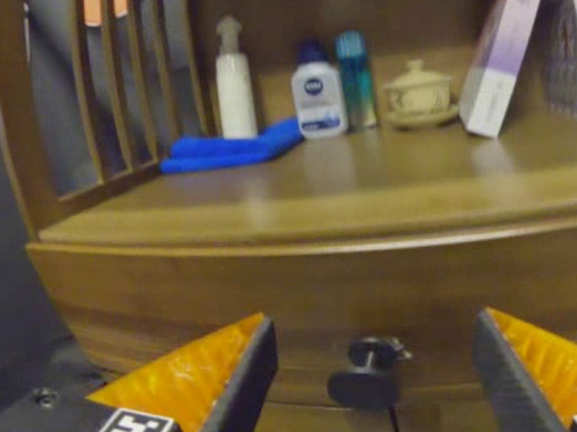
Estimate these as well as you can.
Of the two, the blue cloth near (229, 149) and the drawer near (419, 298), which is closest to the camera? Tell me briefly. -> The drawer is closer to the camera.
what is distance of the box near (507, 30) to the camera
I need it in millimeters. Tell me briefly. -> 322 millimetres or so.
Compute the norm of the vector from the box near (507, 30) to the drawer near (419, 298). I need it in millimeters. Tell me briefly. -> Approximately 306 millimetres.
Give the depth of the white spray bottle near (235, 80) relative to the camera. I need it in millimeters. Tell me briefly. -> Looks like 546 millimetres.
Estimate the extra distance from the camera to the small lidded ceramic pot near (419, 92) compared with the spot at pixel (494, 292). I need it in millimeters. Tell me briefly. -> That's about 270 millimetres.
How far into the scene is the teal bottle near (355, 80), counting from the camera, in millimeters? Tell me briefly. -> I'd say 525 millimetres.
Estimate the distance that separates the white spray bottle near (235, 80) and the teal bottle near (355, 80). I need it in millimeters. Tell me briefly. -> Roughly 163 millimetres in a straight line.
How far from the camera would you say the countertop near (419, 180) is, in millimeters? Tell me briefly. -> Somewhere near 266 millimetres.
